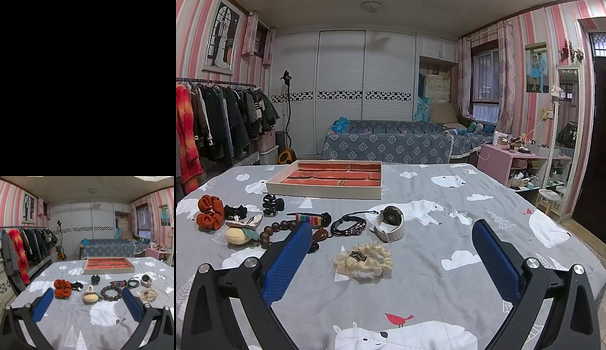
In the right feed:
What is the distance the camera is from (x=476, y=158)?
207.3 cm

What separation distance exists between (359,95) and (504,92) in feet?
8.430

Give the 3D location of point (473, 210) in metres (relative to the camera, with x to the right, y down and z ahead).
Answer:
(0.195, 0.084, 0.426)

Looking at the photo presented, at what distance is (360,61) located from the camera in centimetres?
323.4

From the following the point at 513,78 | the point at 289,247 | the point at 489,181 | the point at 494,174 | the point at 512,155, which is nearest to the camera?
the point at 289,247

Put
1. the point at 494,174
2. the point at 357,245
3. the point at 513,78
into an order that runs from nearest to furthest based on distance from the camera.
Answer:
the point at 357,245 < the point at 494,174 < the point at 513,78

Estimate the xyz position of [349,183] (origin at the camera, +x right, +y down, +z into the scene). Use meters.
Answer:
(-0.126, 0.025, 0.579)

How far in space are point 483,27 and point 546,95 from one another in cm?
187.5

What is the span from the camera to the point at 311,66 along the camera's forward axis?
3091mm

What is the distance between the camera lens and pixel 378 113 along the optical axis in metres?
3.663

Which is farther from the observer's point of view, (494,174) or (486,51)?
(486,51)

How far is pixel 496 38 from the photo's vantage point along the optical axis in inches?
86.82

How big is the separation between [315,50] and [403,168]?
3.595m

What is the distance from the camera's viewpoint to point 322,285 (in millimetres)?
223

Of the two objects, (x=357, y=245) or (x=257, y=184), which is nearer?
(x=357, y=245)

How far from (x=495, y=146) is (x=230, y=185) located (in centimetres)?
222.1

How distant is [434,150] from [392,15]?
8.818 feet

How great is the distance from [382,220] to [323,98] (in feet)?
11.762

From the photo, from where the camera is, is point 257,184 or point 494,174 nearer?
point 257,184

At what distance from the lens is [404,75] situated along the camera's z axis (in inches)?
136.85

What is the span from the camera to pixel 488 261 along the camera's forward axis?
83 mm

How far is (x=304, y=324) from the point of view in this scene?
0.159 meters

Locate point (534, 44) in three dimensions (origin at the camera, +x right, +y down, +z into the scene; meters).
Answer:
(1.908, -1.685, 1.557)
